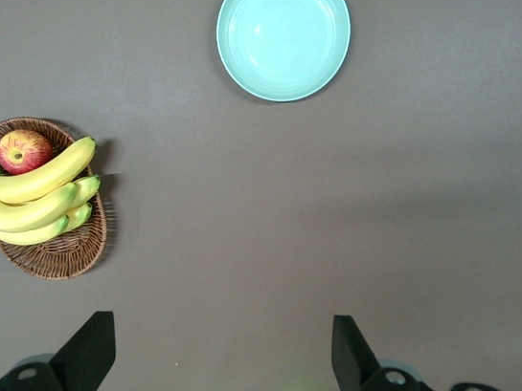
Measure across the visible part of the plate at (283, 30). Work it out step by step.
Actual size ≈ 20.0 cm
Edges: (216, 32), (351, 32)
Size in pixels = 351 − 216 = 135 px
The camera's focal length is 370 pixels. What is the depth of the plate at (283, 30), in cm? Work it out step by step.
Distance from the camera = focal length × actual size / size in pixels = 370 × 20.0 / 135 = 54.8 cm
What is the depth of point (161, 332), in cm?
69.1
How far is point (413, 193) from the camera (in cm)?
61.7
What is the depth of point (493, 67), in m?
0.572
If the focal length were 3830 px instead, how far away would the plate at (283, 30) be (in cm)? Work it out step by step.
Distance from the camera = focal length × actual size / size in pixels = 3830 × 20.0 / 135 = 567.4 cm
